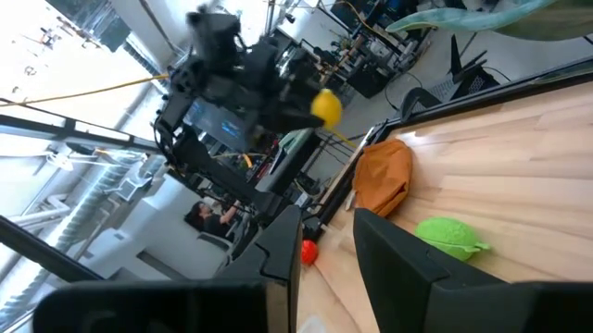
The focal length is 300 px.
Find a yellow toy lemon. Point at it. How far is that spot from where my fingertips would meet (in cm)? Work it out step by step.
Where the fingertips would meet: pixel (323, 219), depth ≈ 10.9 cm
Yellow toy lemon: pixel (326, 105), depth ≈ 41.7 cm
Forward = object depth − fingertip depth = 41.7 − 10.9 = 30.8 cm
Right of the fingertips ≈ 3.5 cm
Down from the fingertips ≈ -10.6 cm
Distance = √(forward² + right² + down²) = √(30.8² + 3.5² + (-10.6)²) = 32.8 cm
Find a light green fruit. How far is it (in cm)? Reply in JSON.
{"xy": [443, 231], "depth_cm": 32.7}
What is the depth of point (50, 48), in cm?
244.9
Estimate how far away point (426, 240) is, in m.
0.33
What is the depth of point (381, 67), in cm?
443.3
